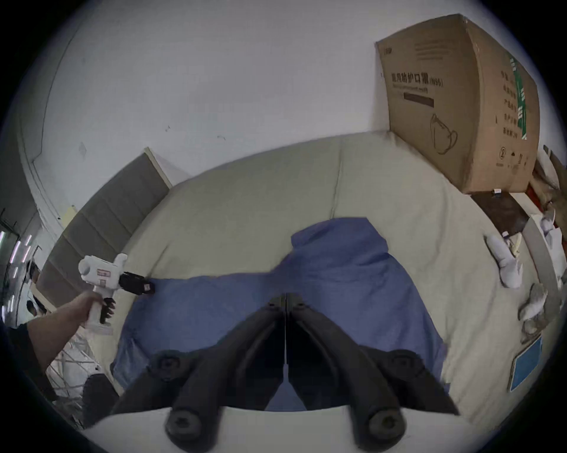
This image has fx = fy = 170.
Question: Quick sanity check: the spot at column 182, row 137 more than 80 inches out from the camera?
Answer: no

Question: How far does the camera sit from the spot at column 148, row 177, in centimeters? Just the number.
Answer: 88.2

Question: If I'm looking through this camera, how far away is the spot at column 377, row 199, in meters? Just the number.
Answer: 0.352

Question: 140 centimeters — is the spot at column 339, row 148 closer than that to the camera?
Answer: yes

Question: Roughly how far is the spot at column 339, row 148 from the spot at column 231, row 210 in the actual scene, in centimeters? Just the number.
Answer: 48.9

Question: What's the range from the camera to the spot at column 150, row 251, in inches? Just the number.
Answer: 19.9

